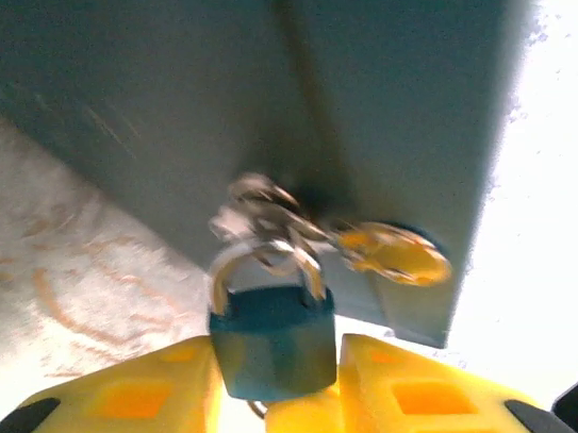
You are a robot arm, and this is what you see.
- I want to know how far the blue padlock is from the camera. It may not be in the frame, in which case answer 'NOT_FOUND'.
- 8 centimetres
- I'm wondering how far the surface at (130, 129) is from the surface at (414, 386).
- 7 centimetres
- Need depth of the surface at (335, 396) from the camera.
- 10 centimetres
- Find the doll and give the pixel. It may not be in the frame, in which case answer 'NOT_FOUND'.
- NOT_FOUND
